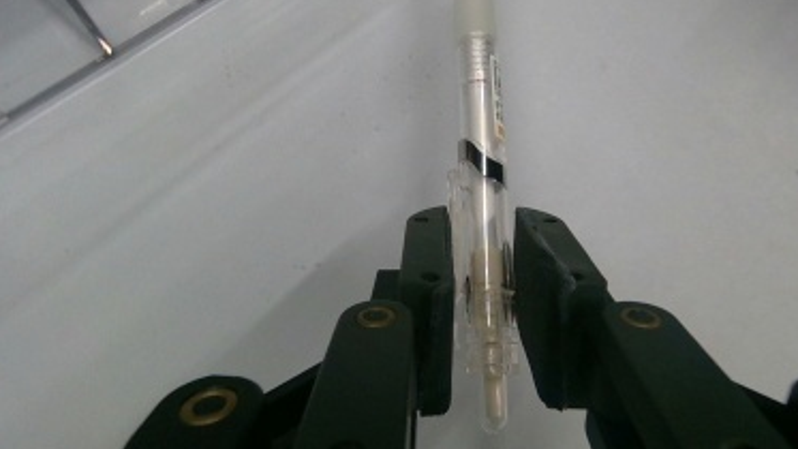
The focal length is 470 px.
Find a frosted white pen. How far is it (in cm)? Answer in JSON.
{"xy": [482, 249], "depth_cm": 9.8}
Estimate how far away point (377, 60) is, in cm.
14.8
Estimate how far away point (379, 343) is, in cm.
6.7
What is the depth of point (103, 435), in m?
0.104
